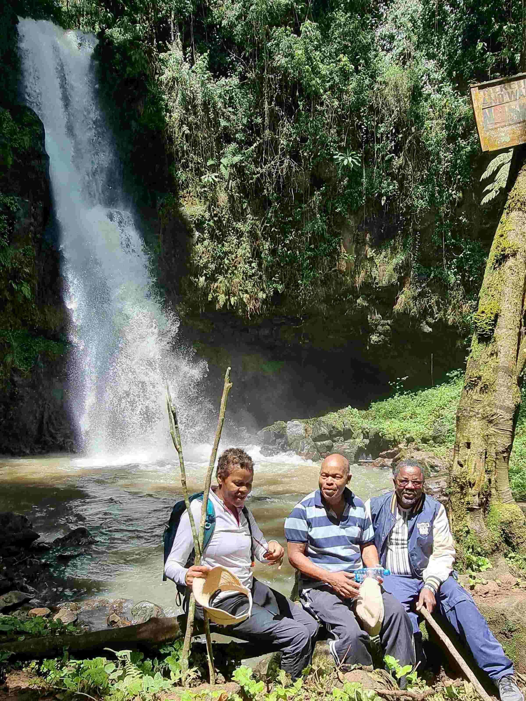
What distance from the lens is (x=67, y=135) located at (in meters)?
16.6

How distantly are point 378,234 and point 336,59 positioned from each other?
198 inches

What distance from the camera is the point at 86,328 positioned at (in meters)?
15.3

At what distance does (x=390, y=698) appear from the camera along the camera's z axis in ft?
8.02

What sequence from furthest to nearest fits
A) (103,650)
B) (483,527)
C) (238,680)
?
(483,527)
(103,650)
(238,680)

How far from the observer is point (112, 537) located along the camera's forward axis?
274 inches

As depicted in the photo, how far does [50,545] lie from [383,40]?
15.7 metres

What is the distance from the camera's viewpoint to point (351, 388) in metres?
17.1

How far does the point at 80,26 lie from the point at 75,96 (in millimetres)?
2164

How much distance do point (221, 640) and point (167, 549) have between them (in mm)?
1700

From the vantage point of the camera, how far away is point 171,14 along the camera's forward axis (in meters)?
14.5

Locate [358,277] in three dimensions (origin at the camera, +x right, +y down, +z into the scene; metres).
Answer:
(2.88, -2.21, 14.85)

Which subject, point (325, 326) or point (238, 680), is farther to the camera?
point (325, 326)

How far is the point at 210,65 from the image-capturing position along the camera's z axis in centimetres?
1509

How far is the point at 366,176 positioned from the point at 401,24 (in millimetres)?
4545

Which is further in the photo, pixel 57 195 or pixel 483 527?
pixel 57 195

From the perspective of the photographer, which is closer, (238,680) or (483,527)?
(238,680)

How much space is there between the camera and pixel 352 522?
3174 millimetres

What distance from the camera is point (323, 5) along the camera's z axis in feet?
47.2

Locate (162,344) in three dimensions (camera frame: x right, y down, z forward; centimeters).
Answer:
(-324, -21, 1600)

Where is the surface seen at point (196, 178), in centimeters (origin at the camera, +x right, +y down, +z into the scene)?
(-202, -520, 1489)

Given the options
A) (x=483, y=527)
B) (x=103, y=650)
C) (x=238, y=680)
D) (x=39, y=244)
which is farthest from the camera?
(x=39, y=244)

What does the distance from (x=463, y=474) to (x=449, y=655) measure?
1.32m
